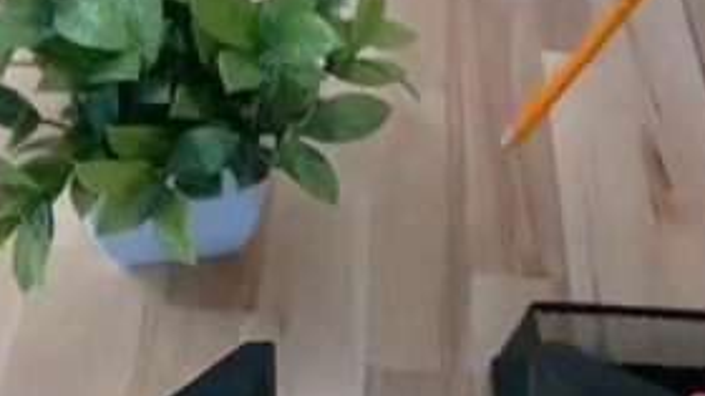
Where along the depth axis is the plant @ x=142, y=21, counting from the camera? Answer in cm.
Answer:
Roughly 20 centimetres.
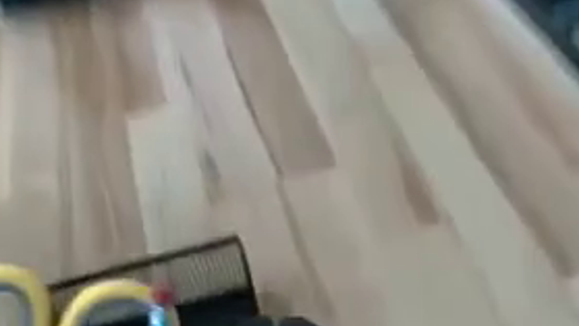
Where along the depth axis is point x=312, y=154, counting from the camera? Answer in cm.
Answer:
Roughly 46 centimetres.
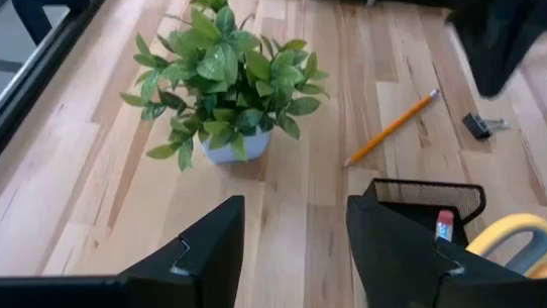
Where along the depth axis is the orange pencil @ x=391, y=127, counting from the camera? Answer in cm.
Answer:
Roughly 39 centimetres.
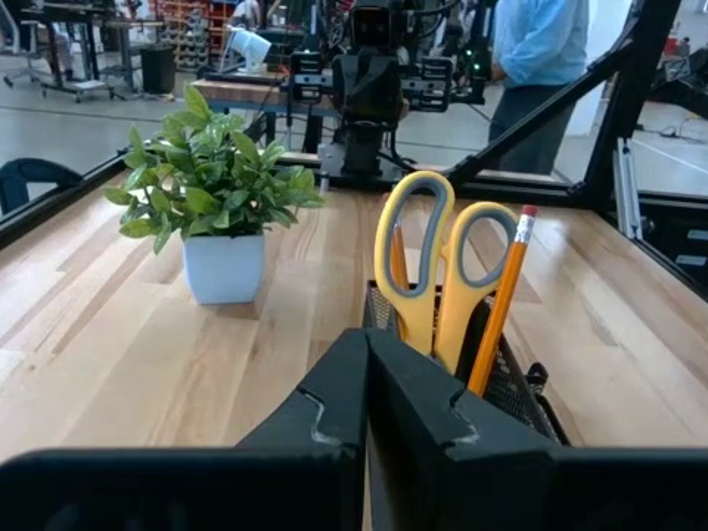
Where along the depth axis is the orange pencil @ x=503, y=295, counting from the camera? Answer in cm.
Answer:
Roughly 24 centimetres.
